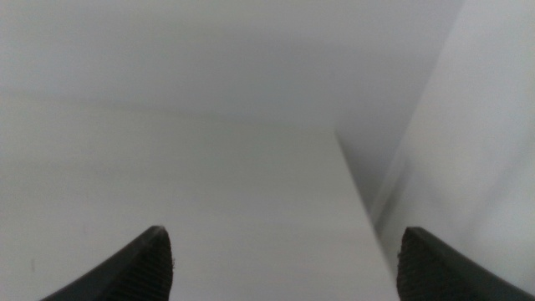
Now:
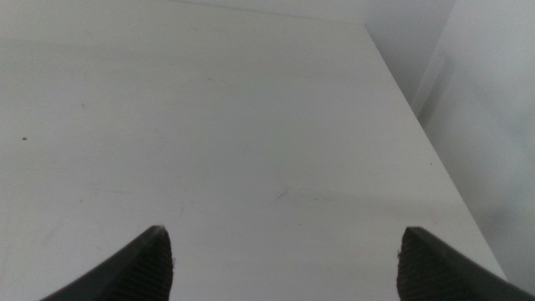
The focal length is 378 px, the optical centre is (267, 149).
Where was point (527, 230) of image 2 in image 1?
out of view
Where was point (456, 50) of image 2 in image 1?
[413, 158]
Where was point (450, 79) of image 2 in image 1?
[410, 183]
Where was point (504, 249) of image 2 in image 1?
out of view
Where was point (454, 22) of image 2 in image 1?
[411, 133]
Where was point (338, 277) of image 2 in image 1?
out of view
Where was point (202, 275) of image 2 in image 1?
out of view
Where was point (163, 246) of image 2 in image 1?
on the gripper
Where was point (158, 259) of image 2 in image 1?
on the gripper
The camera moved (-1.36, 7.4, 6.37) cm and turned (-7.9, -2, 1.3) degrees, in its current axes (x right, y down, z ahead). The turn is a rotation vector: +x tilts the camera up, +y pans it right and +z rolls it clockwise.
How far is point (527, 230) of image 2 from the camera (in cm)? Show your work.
In image 1: out of view, so can't triangulate
Depth ≈ 43.0 cm
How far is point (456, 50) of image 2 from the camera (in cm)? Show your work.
In image 1: (413, 158)
Lens distortion: small
Without the rotation = (413, 158) rotated by (7.9, 2, -1.3) degrees = (429, 102)
Parallax in y = 102 − 50 = 52 px
Pixels from centre = 102 − 149 = -47 px
Depth = (focal length × move down − pixels from centre × move ahead) ÷ parallax = (378 × 7.4 − (-47) × 6.37) ÷ 52 = (2797.2 − (-299.39)) ÷ 52 = 3096.59 ÷ 52 = 59.5 cm
